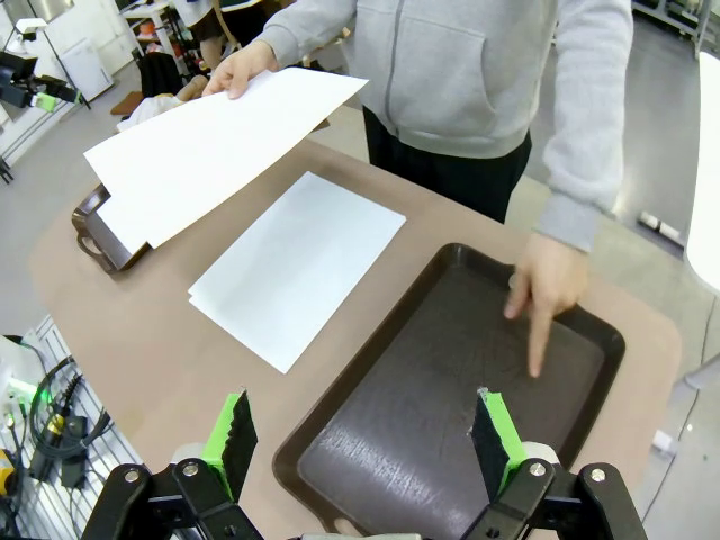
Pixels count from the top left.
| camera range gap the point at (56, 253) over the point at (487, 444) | 58.9 cm. |
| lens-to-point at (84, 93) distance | 282.1 cm. |
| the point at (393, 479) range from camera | 42.2 cm. |
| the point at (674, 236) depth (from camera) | 153.6 cm. |
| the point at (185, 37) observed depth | 233.5 cm. |
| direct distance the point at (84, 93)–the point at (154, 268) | 352.7 cm. |
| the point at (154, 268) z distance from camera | 63.8 cm. |
